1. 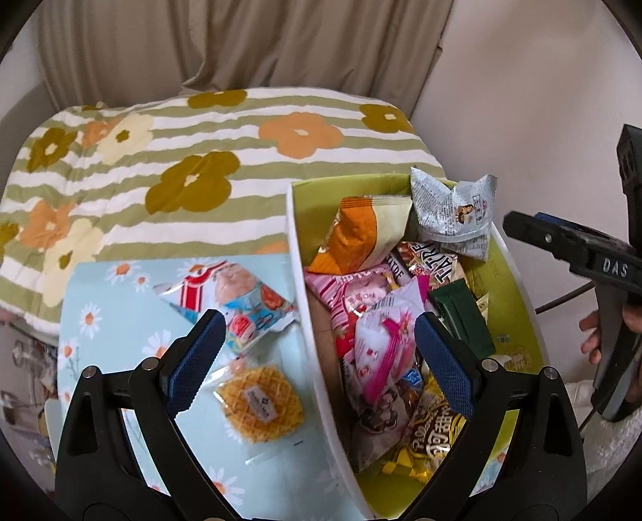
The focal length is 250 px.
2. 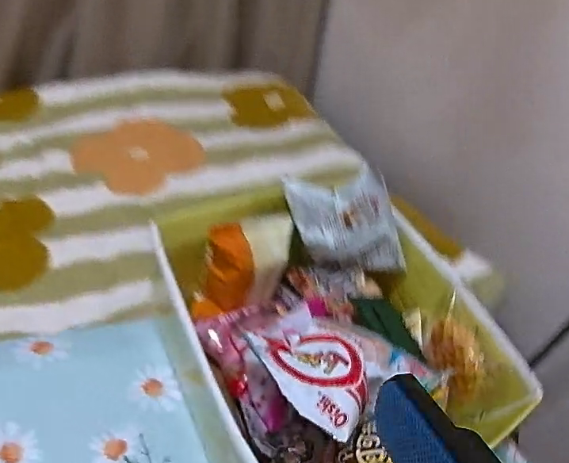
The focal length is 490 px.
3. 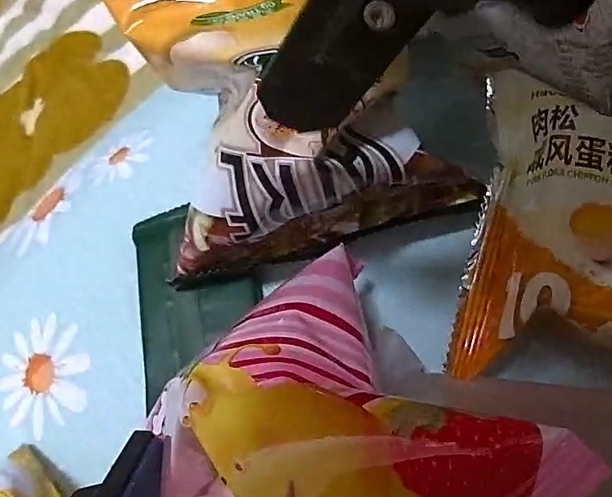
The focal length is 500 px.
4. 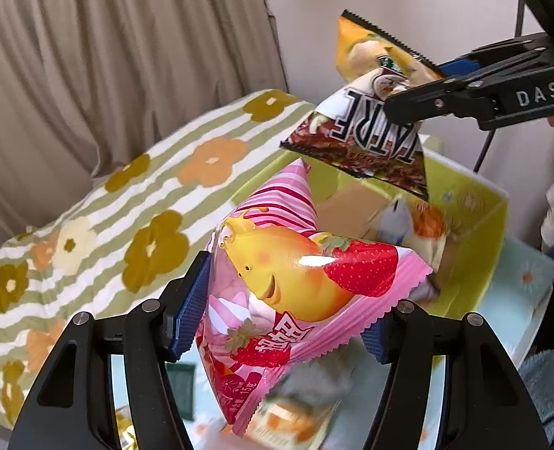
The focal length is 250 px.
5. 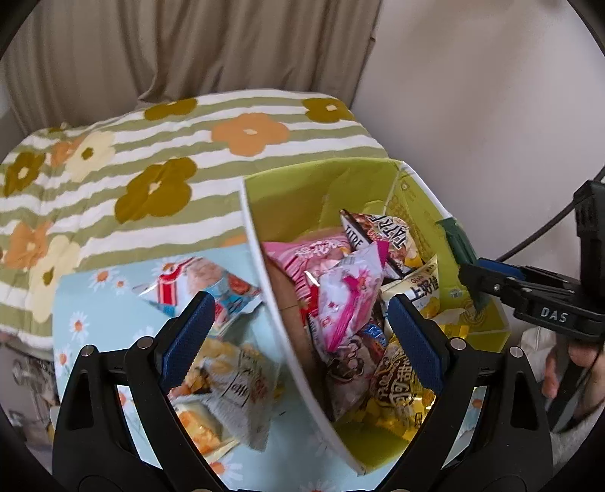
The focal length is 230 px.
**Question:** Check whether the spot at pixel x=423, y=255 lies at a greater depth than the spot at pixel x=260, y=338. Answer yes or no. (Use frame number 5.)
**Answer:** yes

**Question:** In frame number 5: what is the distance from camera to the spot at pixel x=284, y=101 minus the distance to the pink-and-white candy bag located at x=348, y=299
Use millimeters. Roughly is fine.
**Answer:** about 754 mm

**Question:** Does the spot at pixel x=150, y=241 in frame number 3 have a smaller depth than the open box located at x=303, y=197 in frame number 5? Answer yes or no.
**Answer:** yes

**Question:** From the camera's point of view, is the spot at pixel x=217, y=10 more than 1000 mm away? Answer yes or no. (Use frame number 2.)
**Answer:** yes

